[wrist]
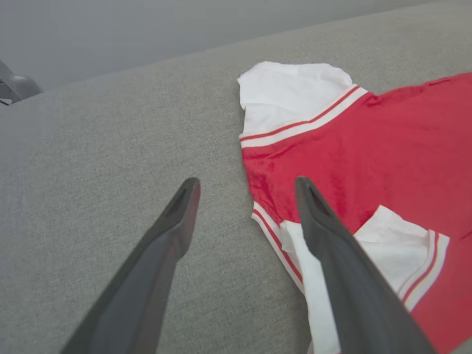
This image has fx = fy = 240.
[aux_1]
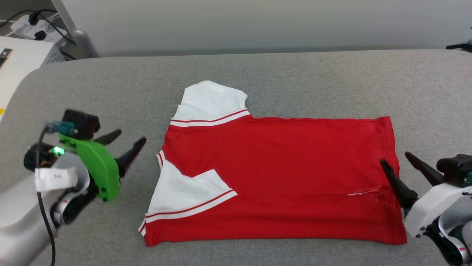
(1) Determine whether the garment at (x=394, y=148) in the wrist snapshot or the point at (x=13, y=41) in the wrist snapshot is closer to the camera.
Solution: the garment at (x=394, y=148) in the wrist snapshot
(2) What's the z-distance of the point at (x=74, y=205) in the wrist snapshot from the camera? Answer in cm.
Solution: about 23 cm
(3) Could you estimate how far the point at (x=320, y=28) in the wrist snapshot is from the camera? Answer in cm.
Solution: about 38 cm
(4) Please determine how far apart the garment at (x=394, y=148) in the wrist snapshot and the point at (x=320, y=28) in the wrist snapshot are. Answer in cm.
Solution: about 25 cm
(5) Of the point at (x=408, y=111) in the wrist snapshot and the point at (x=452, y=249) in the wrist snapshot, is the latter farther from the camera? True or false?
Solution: false
